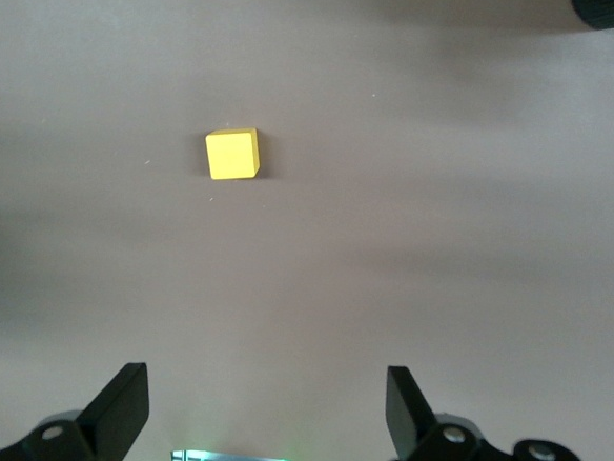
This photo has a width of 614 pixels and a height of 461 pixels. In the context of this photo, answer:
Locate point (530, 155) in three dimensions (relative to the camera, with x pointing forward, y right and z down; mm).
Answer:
(494, 270, -91)

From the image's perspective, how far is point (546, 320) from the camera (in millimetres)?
575

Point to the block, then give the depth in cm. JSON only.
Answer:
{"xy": [233, 155], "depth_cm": 44.6}

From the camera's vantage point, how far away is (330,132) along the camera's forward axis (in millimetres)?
485

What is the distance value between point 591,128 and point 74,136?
2.037ft

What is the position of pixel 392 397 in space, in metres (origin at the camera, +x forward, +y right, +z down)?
(0.141, 0.030, 0.058)

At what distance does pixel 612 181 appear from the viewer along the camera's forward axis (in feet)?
1.659

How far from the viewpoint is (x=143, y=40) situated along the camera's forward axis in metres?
0.449

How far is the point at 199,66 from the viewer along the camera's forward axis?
45.9 cm

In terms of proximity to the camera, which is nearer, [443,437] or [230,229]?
[443,437]

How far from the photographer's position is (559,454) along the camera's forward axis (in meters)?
0.096

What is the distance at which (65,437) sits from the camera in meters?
0.104

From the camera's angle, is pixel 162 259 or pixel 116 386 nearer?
pixel 116 386

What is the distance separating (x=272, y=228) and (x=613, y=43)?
44.0cm

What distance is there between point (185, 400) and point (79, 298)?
0.734 ft

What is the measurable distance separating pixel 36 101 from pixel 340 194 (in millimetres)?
381

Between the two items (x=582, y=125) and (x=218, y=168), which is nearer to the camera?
(x=218, y=168)

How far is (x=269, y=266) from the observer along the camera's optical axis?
1.794 feet
